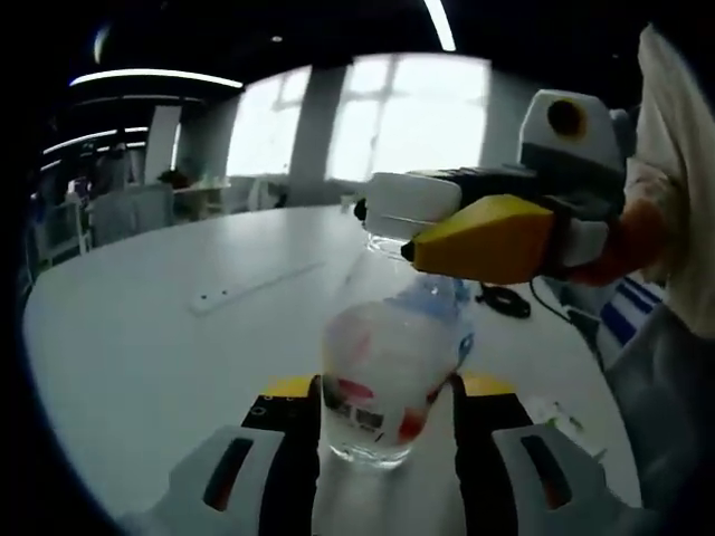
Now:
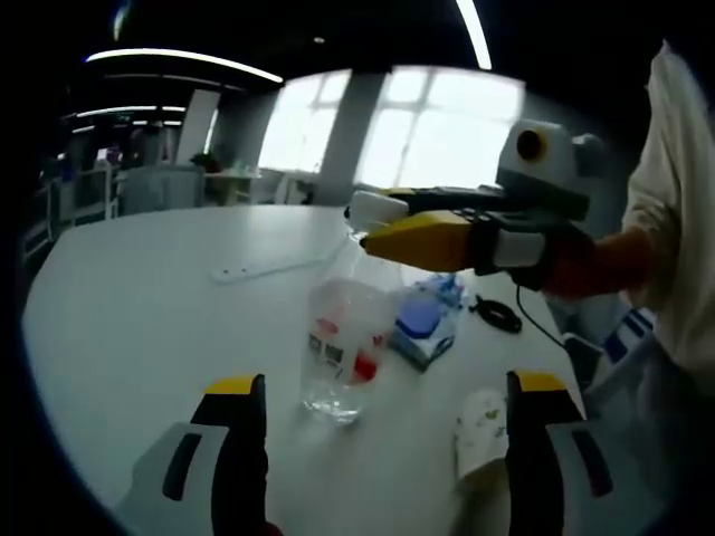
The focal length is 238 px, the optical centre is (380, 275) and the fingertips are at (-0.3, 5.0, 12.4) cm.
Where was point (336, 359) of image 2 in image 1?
[374, 424]
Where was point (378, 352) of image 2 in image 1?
[429, 405]
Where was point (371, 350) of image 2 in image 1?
[422, 407]
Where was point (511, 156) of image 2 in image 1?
[542, 131]
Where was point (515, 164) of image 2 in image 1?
[549, 140]
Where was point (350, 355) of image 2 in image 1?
[393, 418]
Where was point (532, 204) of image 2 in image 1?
[575, 186]
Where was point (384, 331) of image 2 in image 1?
[438, 379]
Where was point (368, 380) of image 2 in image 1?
[415, 436]
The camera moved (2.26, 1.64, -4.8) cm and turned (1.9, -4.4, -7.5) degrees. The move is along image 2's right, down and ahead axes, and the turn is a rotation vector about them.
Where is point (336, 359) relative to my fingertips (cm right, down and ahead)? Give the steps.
Match in image 1: (374, 424)
Lens distortion: too large to triangulate
Depth by eye ≈ 13.3 cm
Right of the camera ≈ -2.6 cm
Down from the camera ≈ 4.9 cm
Offset = (right, down, depth) - fingertips = (-2.6, 4.9, 13.3) - (-0.3, 5.0, 12.4) = (-2.3, -0.1, 0.9) cm
Between the fingers? maybe
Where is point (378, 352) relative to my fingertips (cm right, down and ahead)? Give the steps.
Match in image 1: (429, 405)
Lens distortion: too large to triangulate
Depth by eye ≈ 13.7 cm
Right of the camera ≈ -0.1 cm
Down from the camera ≈ 4.6 cm
Offset = (right, down, depth) - fingertips = (-0.1, 4.6, 13.7) - (-0.3, 5.0, 12.4) = (0.2, -0.4, 1.3) cm
Between the fingers? maybe
